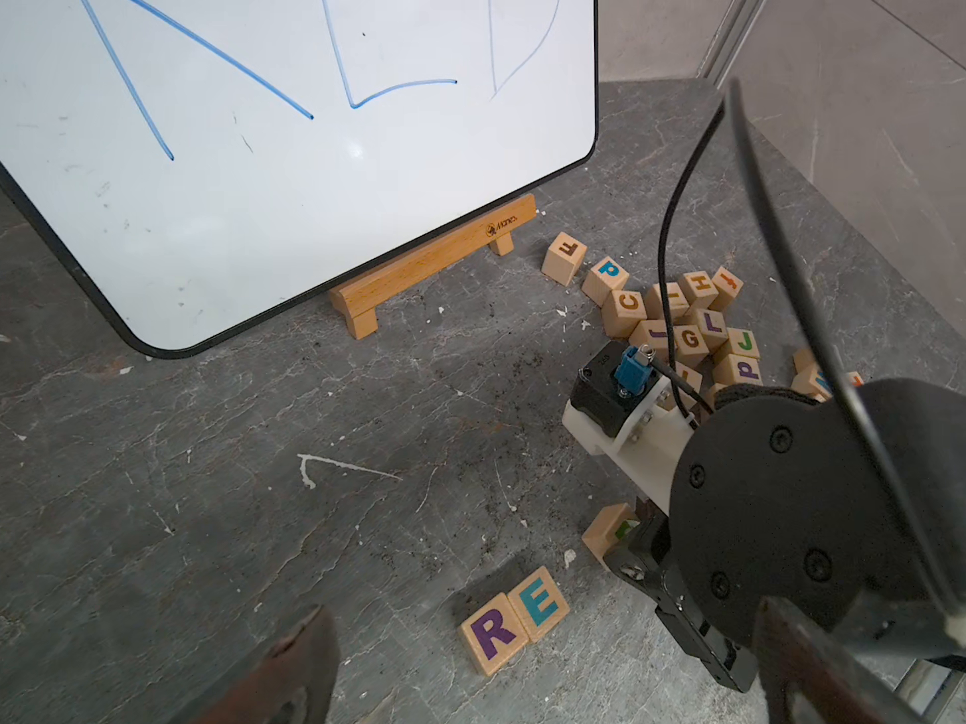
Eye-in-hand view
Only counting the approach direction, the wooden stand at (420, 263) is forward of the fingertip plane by 27.4 centimetres.
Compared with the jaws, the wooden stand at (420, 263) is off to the left.
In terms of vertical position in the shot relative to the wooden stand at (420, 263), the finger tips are further down.
